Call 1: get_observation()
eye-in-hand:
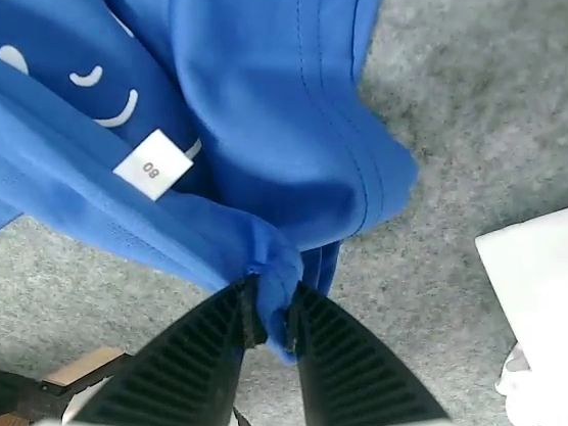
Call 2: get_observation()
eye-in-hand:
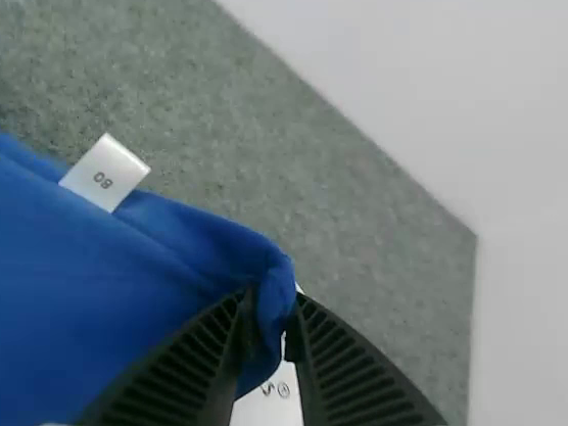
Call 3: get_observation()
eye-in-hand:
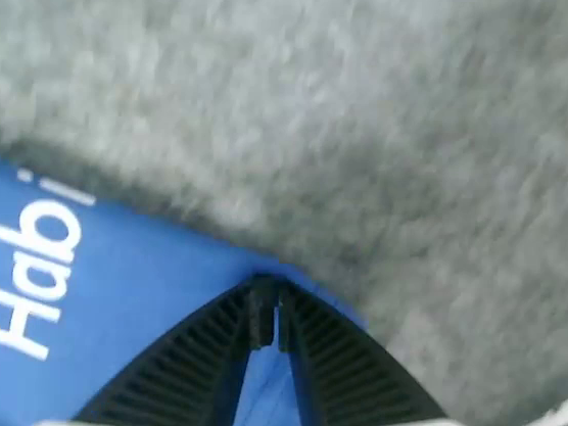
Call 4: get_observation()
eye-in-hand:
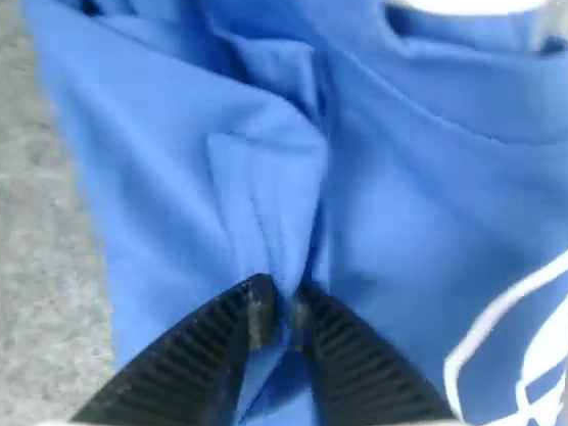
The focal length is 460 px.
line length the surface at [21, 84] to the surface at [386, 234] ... 10.4 cm
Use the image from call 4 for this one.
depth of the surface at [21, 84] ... 12.4 cm
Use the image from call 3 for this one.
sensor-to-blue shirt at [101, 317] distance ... 12.5 cm
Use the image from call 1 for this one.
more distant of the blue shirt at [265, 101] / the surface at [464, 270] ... The surface at [464, 270]
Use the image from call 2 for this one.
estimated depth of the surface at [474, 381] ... 55.1 cm
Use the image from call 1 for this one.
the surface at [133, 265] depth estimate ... 21.9 cm
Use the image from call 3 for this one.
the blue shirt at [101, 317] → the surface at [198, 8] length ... 8.1 cm
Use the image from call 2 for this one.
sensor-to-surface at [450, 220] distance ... 62.5 cm
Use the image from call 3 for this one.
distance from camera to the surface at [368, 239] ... 12.1 cm
